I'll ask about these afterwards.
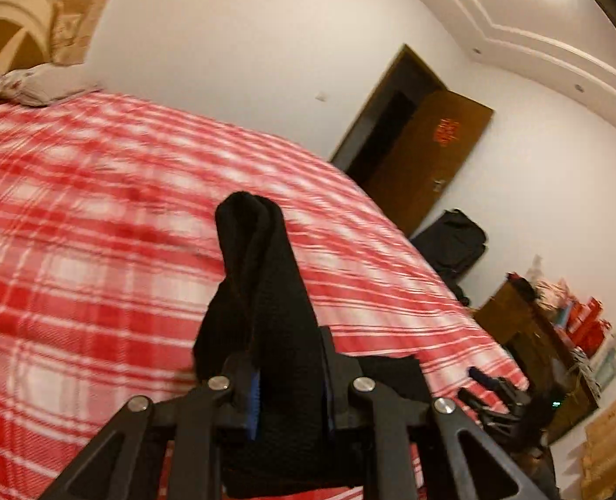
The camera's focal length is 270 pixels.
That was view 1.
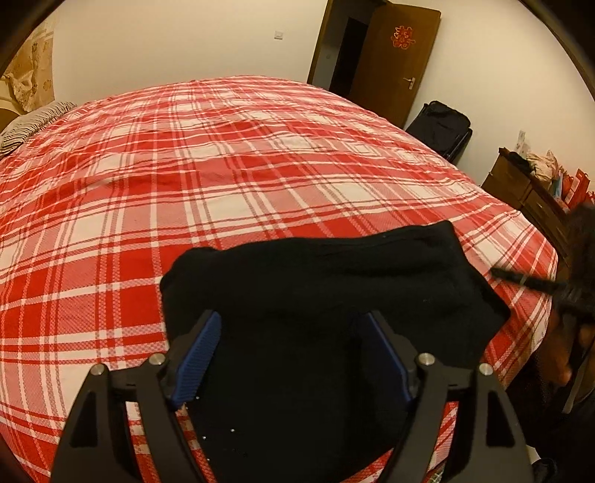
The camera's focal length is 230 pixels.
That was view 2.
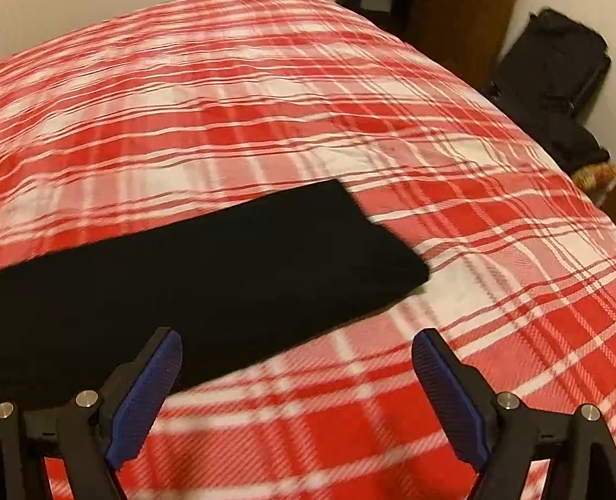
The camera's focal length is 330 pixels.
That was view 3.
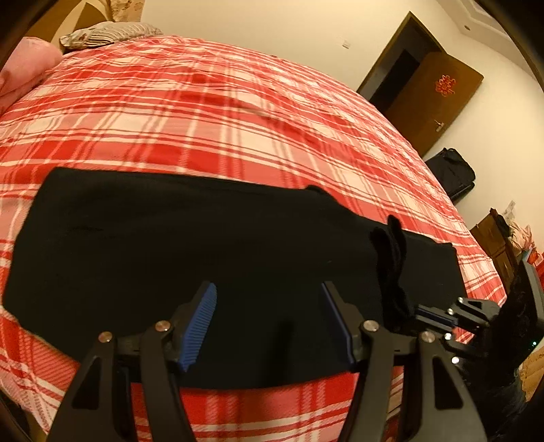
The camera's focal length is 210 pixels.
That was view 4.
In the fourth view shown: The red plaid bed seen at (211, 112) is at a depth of twenty-five centimetres.
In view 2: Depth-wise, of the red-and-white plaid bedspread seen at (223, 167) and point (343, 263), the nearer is point (343, 263).
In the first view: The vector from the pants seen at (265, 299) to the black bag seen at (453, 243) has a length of two hundred fifty-four centimetres.
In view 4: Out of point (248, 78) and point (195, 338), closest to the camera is point (195, 338).
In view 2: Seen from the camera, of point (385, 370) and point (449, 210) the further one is point (449, 210).
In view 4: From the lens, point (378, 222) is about twenty-four centimetres away.
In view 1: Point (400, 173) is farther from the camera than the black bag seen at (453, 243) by sixty-seven centimetres.
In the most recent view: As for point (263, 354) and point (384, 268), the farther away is point (384, 268).
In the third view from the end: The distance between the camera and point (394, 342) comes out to eight centimetres.
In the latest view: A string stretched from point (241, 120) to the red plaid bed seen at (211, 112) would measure four centimetres.
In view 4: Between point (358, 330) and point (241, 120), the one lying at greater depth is point (241, 120).
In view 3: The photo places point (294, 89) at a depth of thirty-nine centimetres.
